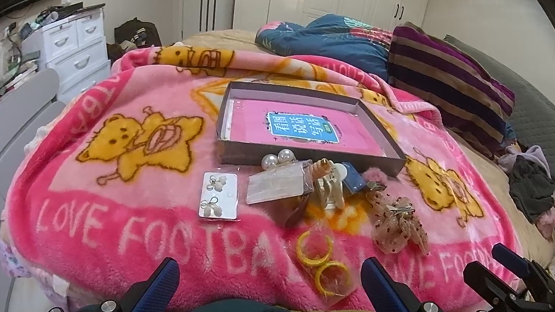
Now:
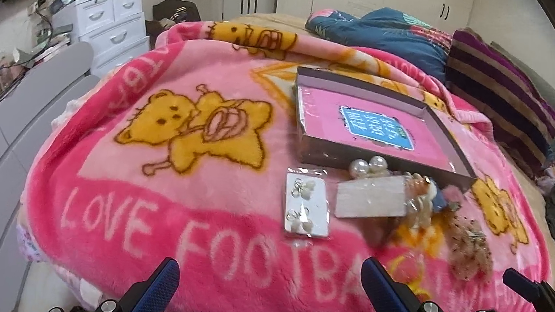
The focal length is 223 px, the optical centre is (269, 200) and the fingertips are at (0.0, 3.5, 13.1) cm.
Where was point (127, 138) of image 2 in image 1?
[85, 157]
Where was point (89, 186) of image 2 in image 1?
[57, 197]
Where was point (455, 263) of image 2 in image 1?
[380, 238]
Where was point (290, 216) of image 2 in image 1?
[203, 205]
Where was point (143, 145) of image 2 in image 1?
[98, 162]
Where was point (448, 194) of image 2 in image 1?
[368, 175]
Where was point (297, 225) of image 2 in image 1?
[208, 211]
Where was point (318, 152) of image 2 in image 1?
[233, 153]
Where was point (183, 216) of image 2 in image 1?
[126, 214]
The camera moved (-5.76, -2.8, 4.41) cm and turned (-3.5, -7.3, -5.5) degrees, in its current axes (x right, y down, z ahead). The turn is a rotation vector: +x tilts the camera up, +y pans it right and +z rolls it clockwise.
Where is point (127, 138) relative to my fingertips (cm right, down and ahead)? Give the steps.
In image 1: (85, 157)
Lens distortion: too large to triangulate
Estimated depth ≈ 23.8 cm
Right of the camera ≈ -18.4 cm
Down from the camera ≈ -8.0 cm
Offset = (right, down, depth) − fingertips = (-18.4, -8.0, 23.8) − (0.0, 3.5, 13.1) = (-18.4, -11.5, 10.7) cm
Between the fingers? no
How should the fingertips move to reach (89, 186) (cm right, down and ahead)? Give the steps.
In image 1: (57, 197)
Lens distortion: too large to triangulate
Estimated depth ≈ 19.1 cm
Right of the camera ≈ -20.3 cm
Down from the camera ≈ -1.6 cm
Offset = (right, down, depth) − fingertips = (-20.3, -1.6, 19.1) − (0.0, 3.5, 13.1) = (-20.3, -5.1, 6.0) cm
Between the fingers? no
